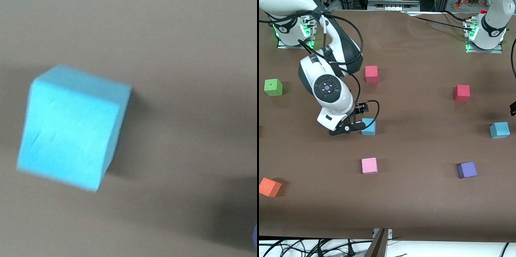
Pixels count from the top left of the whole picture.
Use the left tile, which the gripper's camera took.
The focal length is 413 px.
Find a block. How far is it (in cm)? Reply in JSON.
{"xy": [72, 127], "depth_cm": 27.4}
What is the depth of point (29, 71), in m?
0.328
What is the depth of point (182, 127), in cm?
33.2
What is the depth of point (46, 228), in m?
0.371
